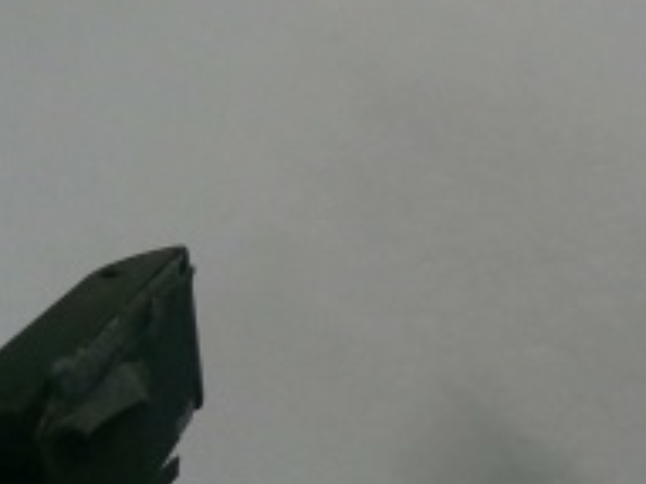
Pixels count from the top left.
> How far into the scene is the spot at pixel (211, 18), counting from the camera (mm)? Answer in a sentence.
From where the picture was taken, the spot at pixel (211, 18) is about 211 millimeters away.
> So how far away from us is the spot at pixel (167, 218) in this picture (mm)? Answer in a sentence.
The distance between the camera and the spot at pixel (167, 218) comes out to 180 millimeters.
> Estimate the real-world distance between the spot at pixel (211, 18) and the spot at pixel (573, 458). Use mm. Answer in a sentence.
The real-world distance between the spot at pixel (211, 18) and the spot at pixel (573, 458) is approximately 150 millimeters.
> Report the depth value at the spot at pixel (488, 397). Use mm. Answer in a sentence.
Along the camera's viewing axis, the spot at pixel (488, 397) is 152 millimeters out.
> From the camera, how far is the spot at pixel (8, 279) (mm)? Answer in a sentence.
The scene depth at the spot at pixel (8, 279) is 174 millimeters.
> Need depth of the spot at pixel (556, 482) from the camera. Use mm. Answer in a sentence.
The range from the camera to the spot at pixel (556, 482) is 142 millimeters.
